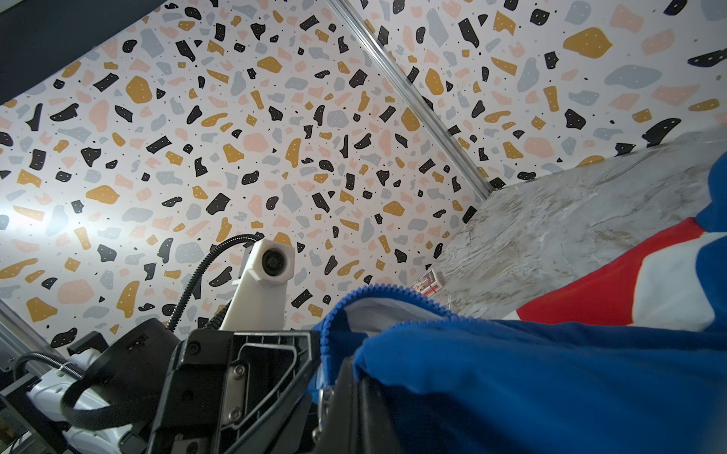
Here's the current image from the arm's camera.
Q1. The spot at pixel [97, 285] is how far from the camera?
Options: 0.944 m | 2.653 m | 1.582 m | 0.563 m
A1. 0.563 m

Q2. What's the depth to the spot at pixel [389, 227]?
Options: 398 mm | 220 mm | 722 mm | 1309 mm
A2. 722 mm

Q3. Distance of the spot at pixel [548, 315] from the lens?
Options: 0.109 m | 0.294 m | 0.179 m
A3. 0.294 m

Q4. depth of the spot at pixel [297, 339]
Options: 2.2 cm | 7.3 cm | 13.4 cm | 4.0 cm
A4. 13.4 cm

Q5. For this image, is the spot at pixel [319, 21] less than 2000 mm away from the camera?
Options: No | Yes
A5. Yes

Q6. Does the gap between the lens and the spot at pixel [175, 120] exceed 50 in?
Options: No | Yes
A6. No

